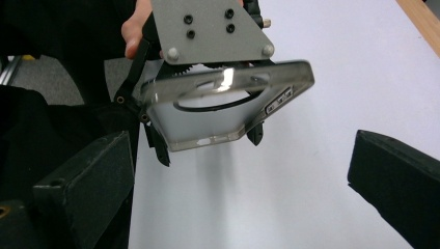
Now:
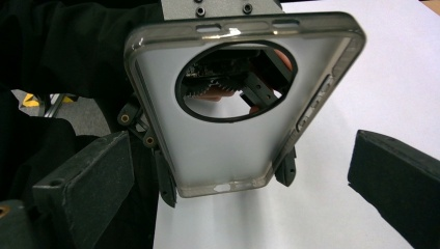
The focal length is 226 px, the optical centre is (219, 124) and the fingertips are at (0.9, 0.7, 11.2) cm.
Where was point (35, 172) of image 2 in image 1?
[15, 148]
